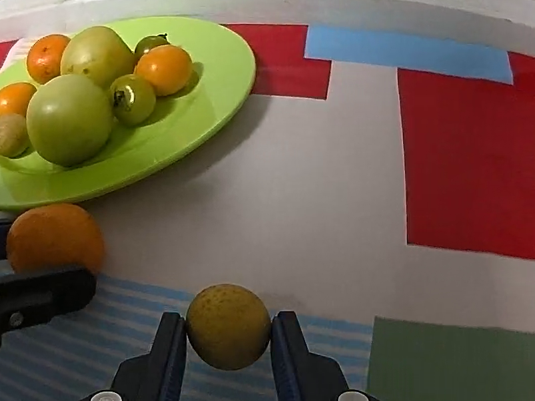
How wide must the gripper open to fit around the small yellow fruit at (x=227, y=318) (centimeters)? ~2.3 cm
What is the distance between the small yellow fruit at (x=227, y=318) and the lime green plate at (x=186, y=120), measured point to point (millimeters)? ~137 mm
